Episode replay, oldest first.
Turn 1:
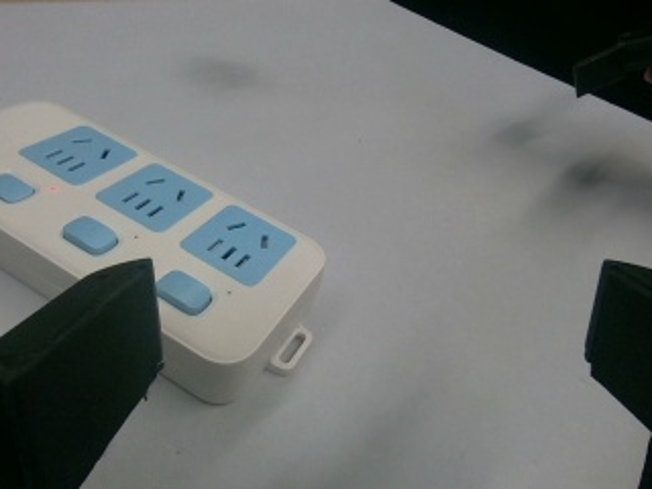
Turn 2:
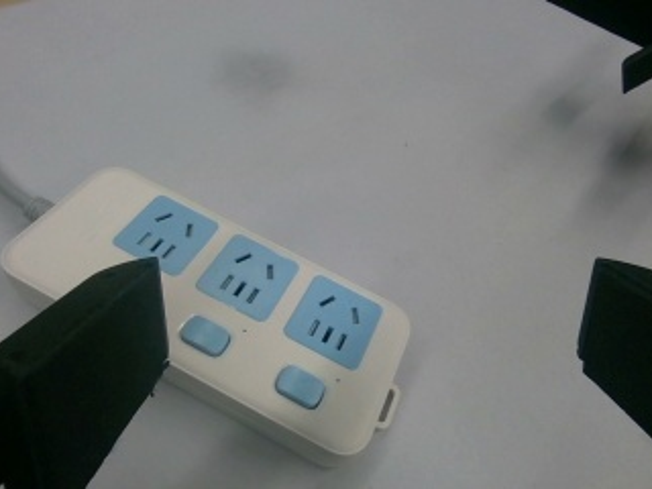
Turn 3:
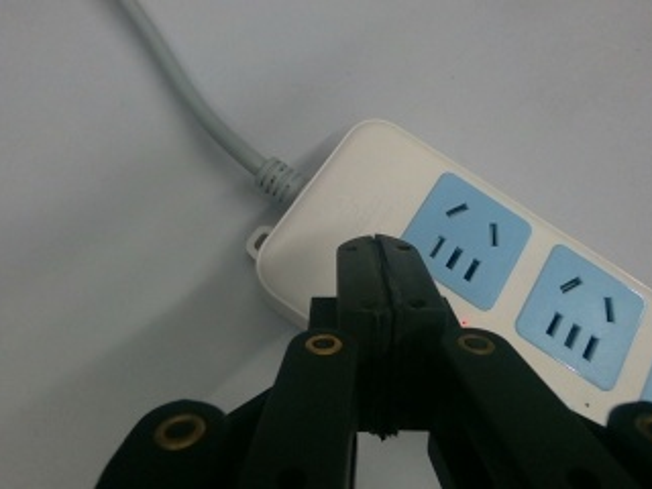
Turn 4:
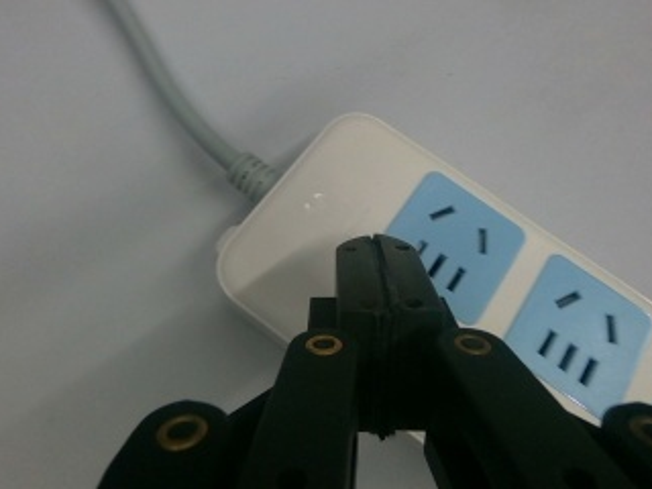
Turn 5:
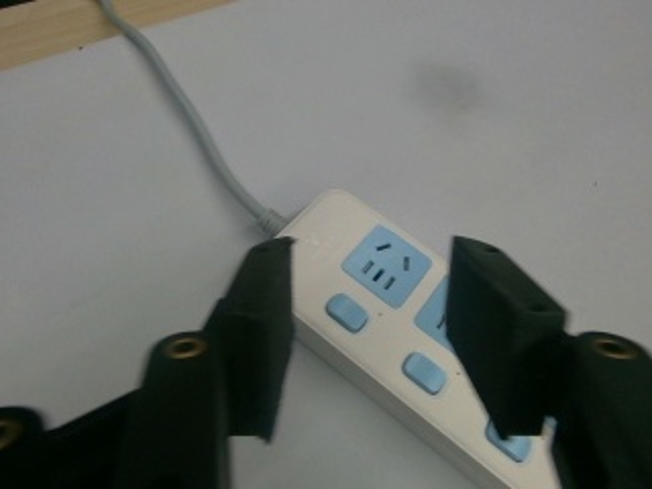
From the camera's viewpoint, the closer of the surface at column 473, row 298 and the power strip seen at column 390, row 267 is the surface at column 473, row 298.
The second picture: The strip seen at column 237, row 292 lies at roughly 188mm from the camera.
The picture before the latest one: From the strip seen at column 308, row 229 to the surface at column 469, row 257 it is 46mm.
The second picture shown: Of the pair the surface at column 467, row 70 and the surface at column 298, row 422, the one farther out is the surface at column 467, row 70.
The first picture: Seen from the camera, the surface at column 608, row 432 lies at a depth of 183mm.
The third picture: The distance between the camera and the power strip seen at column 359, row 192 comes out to 139mm.
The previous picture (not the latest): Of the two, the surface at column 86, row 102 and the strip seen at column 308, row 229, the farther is the surface at column 86, row 102.
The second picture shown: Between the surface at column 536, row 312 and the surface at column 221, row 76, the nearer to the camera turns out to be the surface at column 536, row 312.
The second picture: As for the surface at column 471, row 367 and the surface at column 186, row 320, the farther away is the surface at column 471, row 367.
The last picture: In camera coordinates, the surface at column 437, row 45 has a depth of 347mm.
